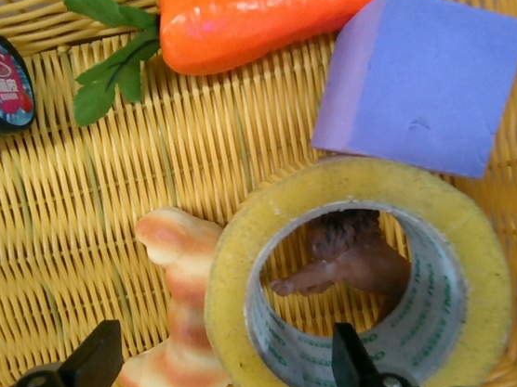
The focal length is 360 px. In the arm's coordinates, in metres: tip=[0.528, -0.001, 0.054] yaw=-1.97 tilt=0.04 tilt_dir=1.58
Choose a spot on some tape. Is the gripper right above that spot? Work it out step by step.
Tape: pixel (243, 281)
Spot straight below the gripper: (230, 330)
Offset right in the picture ≈ 0.008 m
Offset up in the picture ≈ 0.033 m
Picture right, in the arm's axes = (cos(yaw), sin(yaw)) = (cos(-1.97), sin(-1.97)) = (-0.389, -0.921)
Picture up, in the arm's axes = (-sin(yaw), cos(yaw)) = (0.921, -0.389)
Move = offset right × picture right + offset up × picture up = 0.008 × (-0.389, -0.921) + 0.033 × (0.921, -0.389) = (0.027, -0.020) m
New position = tip + move = (0.528, -0.001) + (0.027, -0.020) = (0.555, -0.021) m
Distance to move = √(0.027² + (-0.020)²) = 0.034 m
Lined up (within 0.02 m)? 0.034 ≥ 0.02, so no
